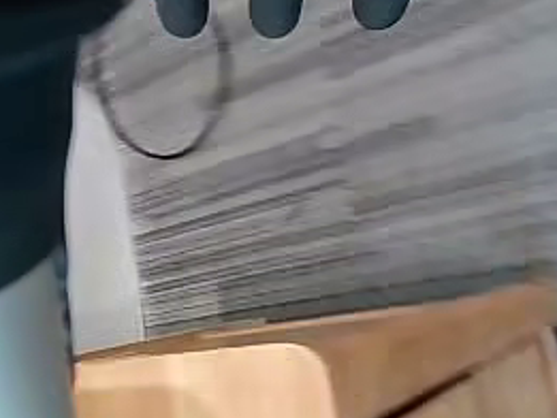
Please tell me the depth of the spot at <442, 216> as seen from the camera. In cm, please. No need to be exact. approximately 70 centimeters
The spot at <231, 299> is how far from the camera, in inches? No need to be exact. approximately 34 inches
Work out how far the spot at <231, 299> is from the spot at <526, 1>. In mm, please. approximately 500 millimeters
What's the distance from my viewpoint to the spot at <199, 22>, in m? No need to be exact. approximately 0.18 meters
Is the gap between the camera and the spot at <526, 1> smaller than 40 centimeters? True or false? false
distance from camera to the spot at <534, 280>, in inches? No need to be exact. approximately 26 inches
